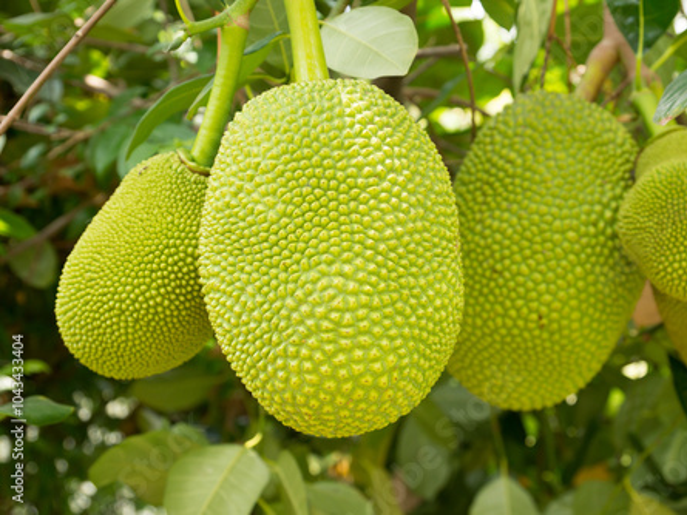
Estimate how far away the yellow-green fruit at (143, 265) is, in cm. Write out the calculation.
Opposite edges: (139, 163), (139, 379)
True size ≈ 20.0 cm
Size in pixels = 379 - 163 = 216 px
Focal length ≈ 700 px
Depth = focal length · true size / size in pixels = 700 · 20.0 / 216 = 64.8 cm
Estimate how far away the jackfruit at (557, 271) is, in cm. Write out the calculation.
Opposite edges: (553, 92), (539, 409)
True size ≈ 35.5 cm
Size in pixels = √((553 - 539)² + (409 - 92)²) = 317 px
Depth = focal length · true size / size in pixels = 700 · 35.5 / 317 = 78.4 cm
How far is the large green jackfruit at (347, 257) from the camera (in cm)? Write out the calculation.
Opposite edges: (331, 79), (331, 437)
True size ≈ 28.3 cm
Size in pixels = 437 - 79 = 358 px
Depth = focal length · true size / size in pixels = 700 · 28.3 / 358 = 55.3 cm
